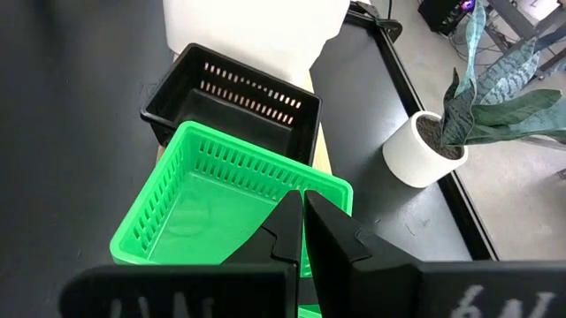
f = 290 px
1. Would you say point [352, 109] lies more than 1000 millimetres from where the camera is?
No
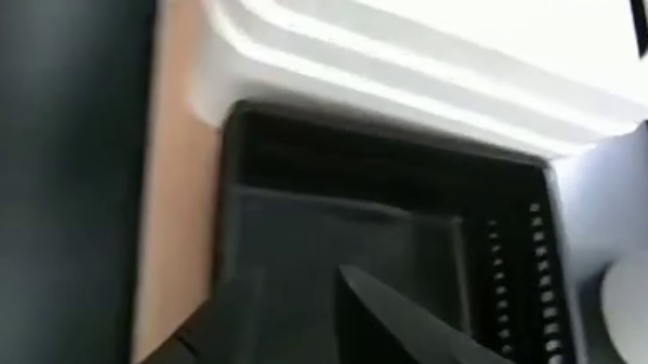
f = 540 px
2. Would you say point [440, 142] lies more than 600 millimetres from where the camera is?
No
